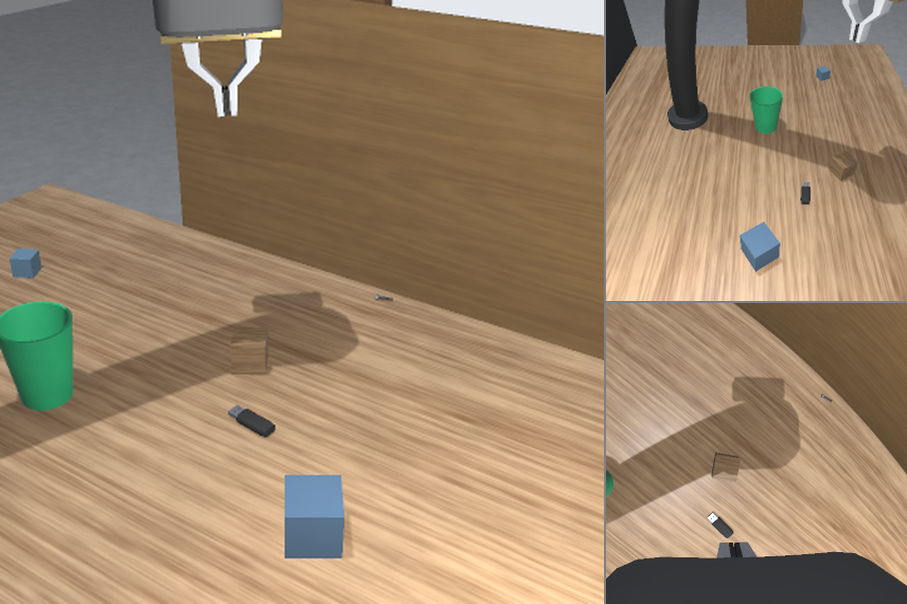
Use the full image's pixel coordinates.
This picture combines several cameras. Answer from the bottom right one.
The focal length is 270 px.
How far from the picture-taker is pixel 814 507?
433 mm

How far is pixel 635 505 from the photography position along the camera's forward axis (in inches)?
14.87

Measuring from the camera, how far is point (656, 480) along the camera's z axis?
0.38 meters

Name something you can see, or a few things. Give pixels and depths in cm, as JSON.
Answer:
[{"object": "USB stick", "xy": [720, 526], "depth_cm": 39.6}, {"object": "cube", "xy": [726, 467], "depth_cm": 36.7}]

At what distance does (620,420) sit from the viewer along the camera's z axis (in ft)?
1.20

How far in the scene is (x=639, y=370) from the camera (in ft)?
1.20

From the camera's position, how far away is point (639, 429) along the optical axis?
0.37 metres

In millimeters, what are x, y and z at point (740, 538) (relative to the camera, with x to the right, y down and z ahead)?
(-24, 134, 413)

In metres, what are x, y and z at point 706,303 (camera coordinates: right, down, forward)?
(-0.071, -0.236, 0.377)

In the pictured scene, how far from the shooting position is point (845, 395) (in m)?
1.06

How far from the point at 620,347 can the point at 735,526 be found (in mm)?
330

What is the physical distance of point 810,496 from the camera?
16.94 inches
